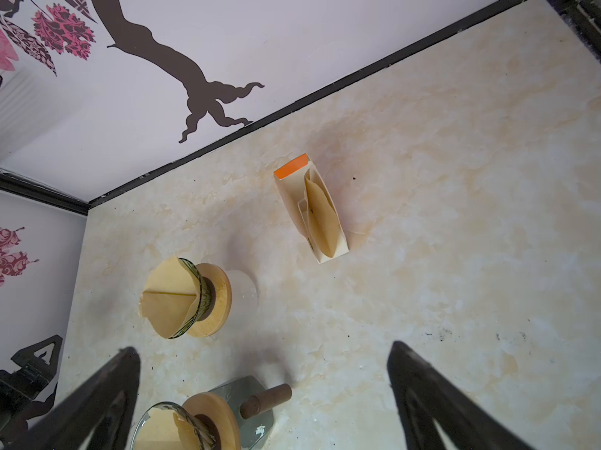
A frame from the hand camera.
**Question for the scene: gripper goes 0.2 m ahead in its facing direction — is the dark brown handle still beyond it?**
no

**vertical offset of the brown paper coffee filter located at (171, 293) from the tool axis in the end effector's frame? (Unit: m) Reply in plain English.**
For the arm to point straight at the brown paper coffee filter located at (171, 293), its up/down shift in gripper coordinates is 0.174 m down.

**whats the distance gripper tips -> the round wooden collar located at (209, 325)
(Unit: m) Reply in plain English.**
The round wooden collar located at (209, 325) is 0.291 m away.

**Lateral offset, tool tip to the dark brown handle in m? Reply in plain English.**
About 0.021 m right.

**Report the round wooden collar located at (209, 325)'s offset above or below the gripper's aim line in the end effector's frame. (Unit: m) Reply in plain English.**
The up/down offset of the round wooden collar located at (209, 325) from the tool axis, in the end effector's frame, is 0.206 m down.

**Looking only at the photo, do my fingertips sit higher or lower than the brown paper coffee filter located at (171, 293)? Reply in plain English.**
In the photo, the fingertips appear lower than the brown paper coffee filter located at (171, 293).

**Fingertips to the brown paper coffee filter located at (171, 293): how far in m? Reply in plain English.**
Looks like 0.308 m.

